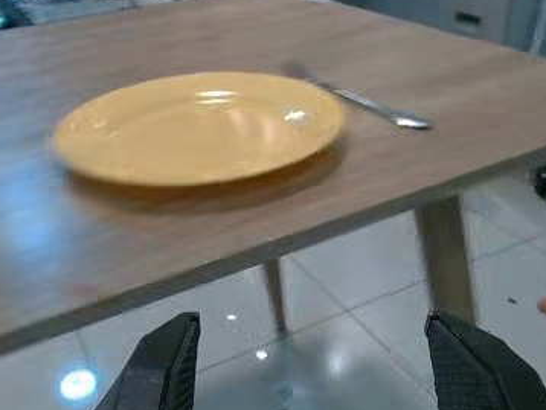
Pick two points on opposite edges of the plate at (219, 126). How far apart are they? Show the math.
Real size ≈ 19.5 cm
Edges: (53, 145), (341, 113)
Size in pixels = sqrt((341 - 53)^2 + (145 - 113)^2) = 290 px
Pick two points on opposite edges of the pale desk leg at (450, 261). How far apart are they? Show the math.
Real size ≈ 3.8 cm
Edges: (425, 265), (468, 259)
Size in pixels = sqrt((468 - 425)^2 + (265 - 259)^2) = 43 px
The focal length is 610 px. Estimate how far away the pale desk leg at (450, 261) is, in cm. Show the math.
Distance from the camera = focal length * real size / size in pixels = 610 * 3.8 / 43 = 53.9 cm
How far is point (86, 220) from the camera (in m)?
0.346
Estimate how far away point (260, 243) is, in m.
0.320
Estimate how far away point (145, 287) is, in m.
0.296
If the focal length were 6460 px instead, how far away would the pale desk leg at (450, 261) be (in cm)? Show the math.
Distance from the camera = focal length * real size / size in pixels = 6460 * 3.8 / 43 = 570.9 cm
